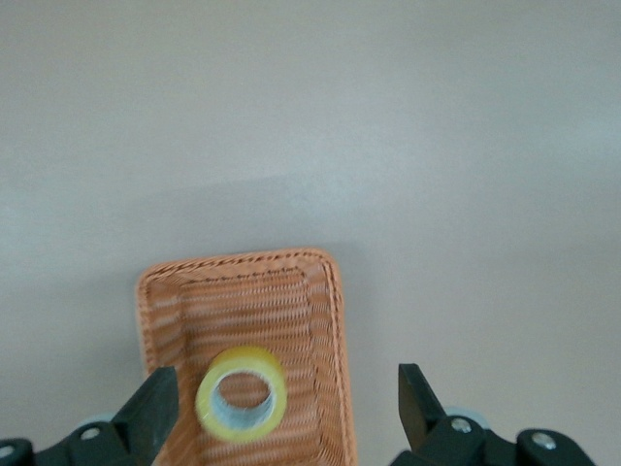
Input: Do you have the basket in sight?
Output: Yep
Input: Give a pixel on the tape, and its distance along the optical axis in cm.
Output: 243,394, 50.0 centimetres
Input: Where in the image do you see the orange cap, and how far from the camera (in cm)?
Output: I can't find the orange cap in this picture.
